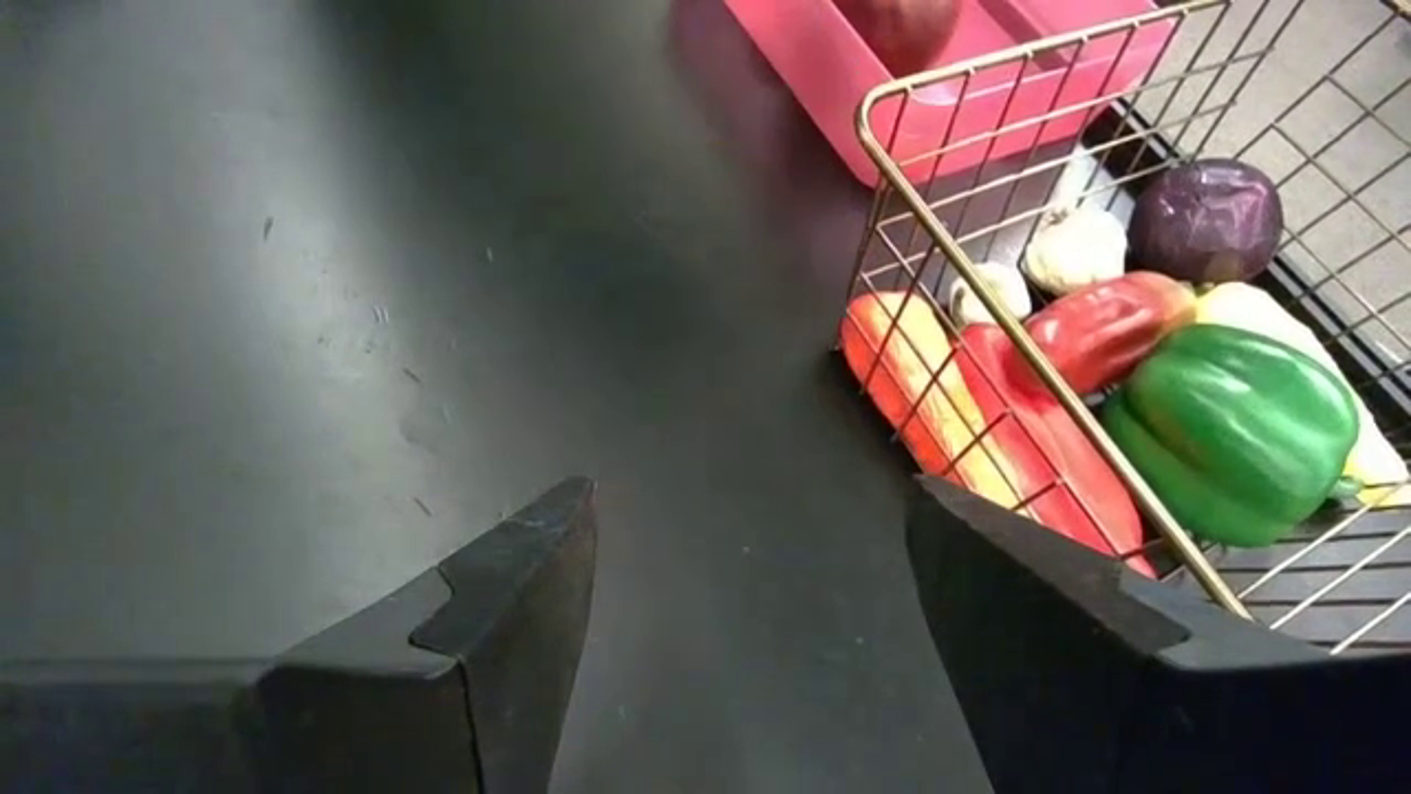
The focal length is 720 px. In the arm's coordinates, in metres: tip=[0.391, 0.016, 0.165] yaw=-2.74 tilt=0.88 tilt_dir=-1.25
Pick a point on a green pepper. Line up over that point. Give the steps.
Green pepper: pixel (1231, 431)
Spot straight below the gripper: (685, 678)
Gap right in the image ≈ 0.197 m
Gap up in the image ≈ 0.079 m
Image right, in the arm's axes = (cos(yaw), sin(yaw)) = (cos(-2.74), sin(-2.74)) = (-0.920, -0.391)
Image up, in the arm's axes = (-sin(yaw), cos(yaw)) = (0.391, -0.920)
Move = gap right × image right + gap up × image up = 0.197 × (-0.920, -0.391) + 0.079 × (0.391, -0.920) = (-0.150, -0.150) m
Target = tip + move = (0.391, 0.016) + (-0.150, -0.150) = (0.241, -0.134) m
Distance to move = √((-0.150)² + (-0.150)²) = 0.212 m
Lined up before the move (within 0.02 m)? 0.212 ≥ 0.02, so no
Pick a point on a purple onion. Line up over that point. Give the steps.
Purple onion: pixel (1204, 219)
Spot straight below the gripper: (685, 678)
Gap right in the image ≈ 0.244 m
Gap up in the image ≈ 0.203 m
Image right, in the arm's axes = (cos(yaw), sin(yaw)) = (cos(-2.74), sin(-2.74)) = (-0.920, -0.391)
Image up, in the arm's axes = (-sin(yaw), cos(yaw)) = (0.391, -0.920)
Move = gap right × image right + gap up × image up = 0.244 × (-0.920, -0.391) + 0.203 × (0.391, -0.920) = (-0.145, -0.282) m
Target = tip + move = (0.391, 0.016) + (-0.145, -0.282) = (0.246, -0.266) m
Distance to move = √((-0.145)² + (-0.282)²) = 0.317 m
Lined up before the move (within 0.02 m)? 0.317 ≥ 0.02, so no
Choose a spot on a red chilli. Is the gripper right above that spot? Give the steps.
Red chilli: pixel (1101, 331)
Spot straight below the gripper: (685, 678)
Gap right in the image ≈ 0.169 m
Gap up in the image ≈ 0.131 m
Image right, in the arm's axes = (cos(yaw), sin(yaw)) = (cos(-2.74), sin(-2.74)) = (-0.920, -0.391)
Image up, in the arm's axes = (-sin(yaw), cos(yaw)) = (0.391, -0.920)
Move = gap right × image right + gap up × image up = 0.169 × (-0.920, -0.391) + 0.131 × (0.391, -0.920) = (-0.104, -0.187) m
Target = tip + move = (0.391, 0.016) + (-0.104, -0.187) = (0.287, -0.171) m
Distance to move = √((-0.104)² + (-0.187)²) = 0.214 m
Lined up (within 0.02 m)? 0.214 ≥ 0.02, so no
